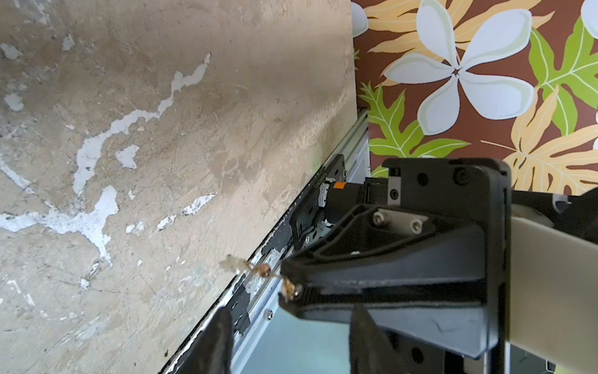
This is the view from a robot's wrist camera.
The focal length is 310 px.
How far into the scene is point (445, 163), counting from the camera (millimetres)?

The camera is 148 millimetres from point (445, 163).

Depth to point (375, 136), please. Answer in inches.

The depth is 29.1 inches.

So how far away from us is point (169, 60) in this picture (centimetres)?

It's roughly 21.8 centimetres from the lens.

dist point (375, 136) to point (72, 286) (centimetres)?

Best guess: 65.9 centimetres.

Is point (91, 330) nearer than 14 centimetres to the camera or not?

no

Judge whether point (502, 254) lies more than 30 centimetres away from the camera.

no

